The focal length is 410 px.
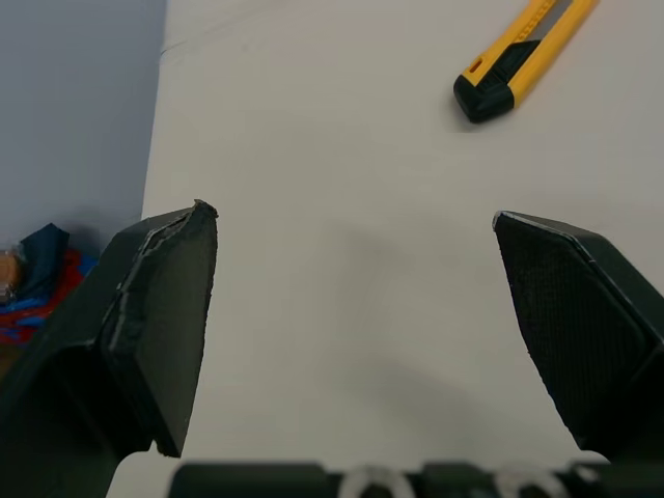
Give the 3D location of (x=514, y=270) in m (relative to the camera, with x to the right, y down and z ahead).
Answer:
(0.040, 0.005, 0.091)

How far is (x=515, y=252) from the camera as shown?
9.0 cm

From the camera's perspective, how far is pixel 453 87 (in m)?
0.227

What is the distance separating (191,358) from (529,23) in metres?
0.249

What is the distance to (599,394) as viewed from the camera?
0.206 feet

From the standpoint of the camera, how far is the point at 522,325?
86 millimetres

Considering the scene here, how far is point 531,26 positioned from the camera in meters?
0.224

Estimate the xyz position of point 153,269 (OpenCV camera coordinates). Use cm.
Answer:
(-2.7, 0.3, 6.2)

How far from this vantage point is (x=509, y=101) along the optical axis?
0.206 meters

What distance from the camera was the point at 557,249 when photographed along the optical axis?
0.238ft

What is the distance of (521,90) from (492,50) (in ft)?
0.118

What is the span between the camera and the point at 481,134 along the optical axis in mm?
208

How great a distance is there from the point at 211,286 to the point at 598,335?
76 mm

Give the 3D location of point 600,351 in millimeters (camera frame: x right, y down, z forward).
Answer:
(41, 16, 62)

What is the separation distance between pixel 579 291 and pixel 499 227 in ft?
0.115

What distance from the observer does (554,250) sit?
0.074 metres
